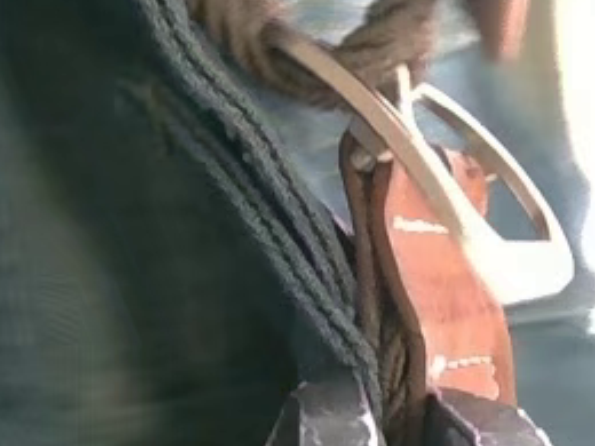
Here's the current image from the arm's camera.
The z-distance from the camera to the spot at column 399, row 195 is 0.100 meters.
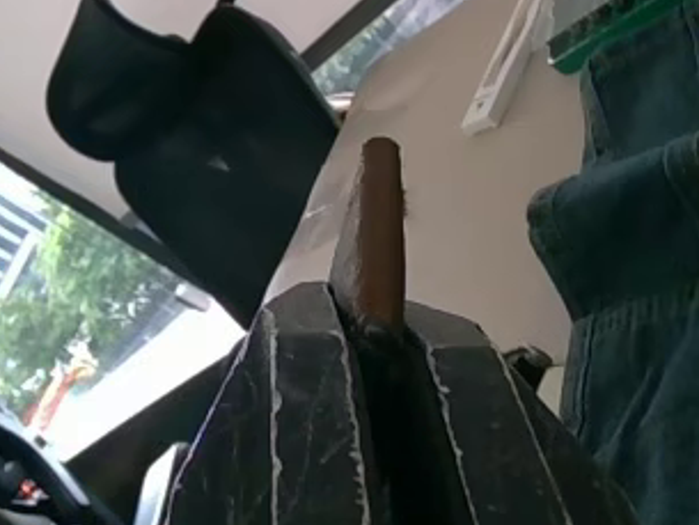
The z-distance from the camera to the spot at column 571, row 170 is 0.492 meters.
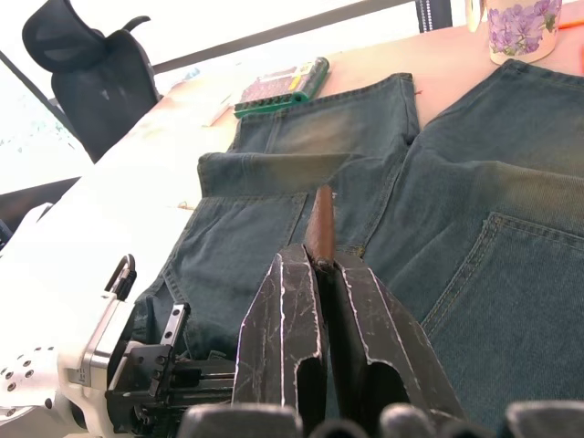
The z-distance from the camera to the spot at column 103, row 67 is 0.971 meters.
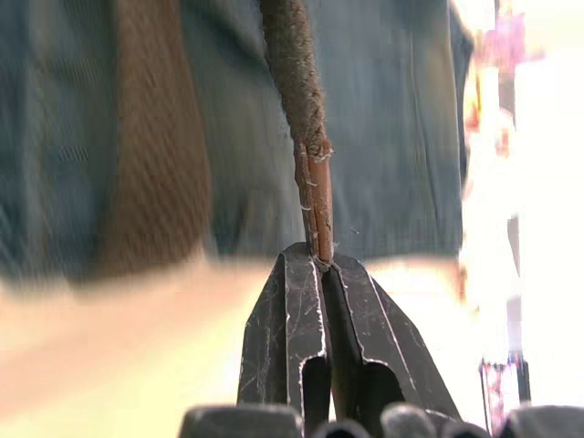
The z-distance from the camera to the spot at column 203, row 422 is 0.047 meters.
